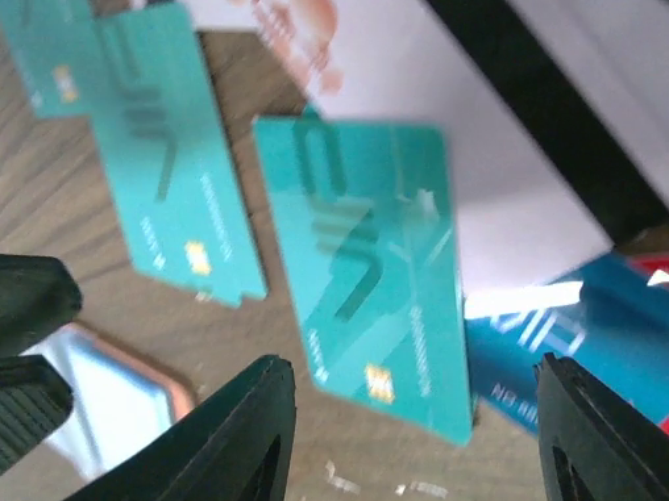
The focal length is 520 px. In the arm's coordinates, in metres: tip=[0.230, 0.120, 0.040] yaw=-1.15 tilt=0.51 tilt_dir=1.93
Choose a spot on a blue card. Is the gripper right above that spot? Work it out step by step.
Blue card: pixel (652, 341)
Where the gripper would land: (475, 312)
Error right in the picture ~ 0.036 m
Error up in the picture ~ 0.006 m (as if seen from straight overhead; perspective puts the point's pixel below the landing spot)
Picture right, in the arm's axes = (cos(yaw), sin(yaw)) = (cos(-1.15), sin(-1.15)) = (0.408, -0.913)
Picture up, in the arm's axes = (-sin(yaw), cos(yaw)) = (0.913, 0.408)
Move = error right * picture right + error up * picture up = 0.036 * (0.408, -0.913) + 0.006 * (0.913, 0.408) = (0.020, -0.030) m
New position = tip + move = (0.230, 0.120) + (0.020, -0.030) = (0.250, 0.090) m
Length of the move = sqrt(0.020**2 + (-0.030)**2) = 0.036 m
Lined up (within 0.02 m)? 0.036 >= 0.02, so no
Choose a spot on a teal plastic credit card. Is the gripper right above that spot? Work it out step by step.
Teal plastic credit card: pixel (157, 129)
Where the gripper would land: (475, 312)
Error right in the picture ~ -0.101 m
Error up in the picture ~ 0.030 m
Picture right, in the arm's axes = (cos(yaw), sin(yaw)) = (cos(-1.15), sin(-1.15)) = (0.408, -0.913)
Picture up, in the arm's axes = (-sin(yaw), cos(yaw)) = (0.913, 0.408)
Move = error right * picture right + error up * picture up = -0.101 * (0.408, -0.913) + 0.030 * (0.913, 0.408) = (-0.014, 0.104) m
New position = tip + move = (0.230, 0.120) + (-0.014, 0.104) = (0.216, 0.224) m
Length of the move = sqrt((-0.014)**2 + 0.104**2) = 0.105 m
Lined up (within 0.02 m)? 0.105 >= 0.02, so no
